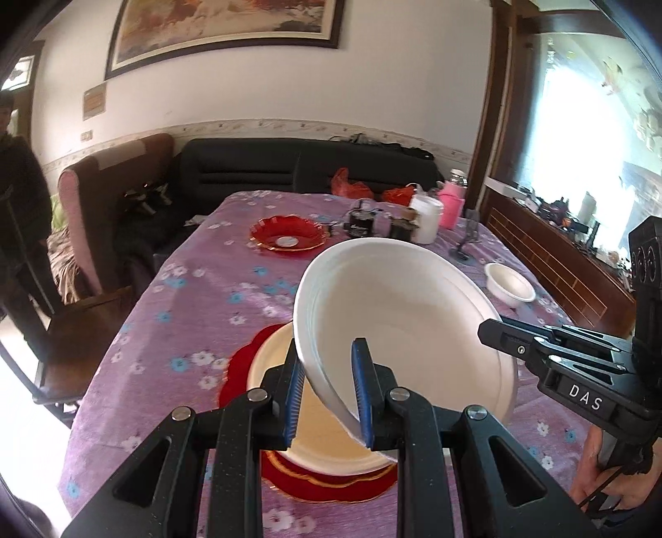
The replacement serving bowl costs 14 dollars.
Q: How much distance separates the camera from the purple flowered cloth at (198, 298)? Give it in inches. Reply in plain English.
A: The depth of the purple flowered cloth at (198, 298) is 13 in.
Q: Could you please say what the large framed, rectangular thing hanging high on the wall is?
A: A framed picture
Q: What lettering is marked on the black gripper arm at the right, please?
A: DAS
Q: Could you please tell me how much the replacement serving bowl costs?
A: 14 dollars
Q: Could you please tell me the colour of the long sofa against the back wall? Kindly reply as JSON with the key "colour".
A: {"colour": "black"}
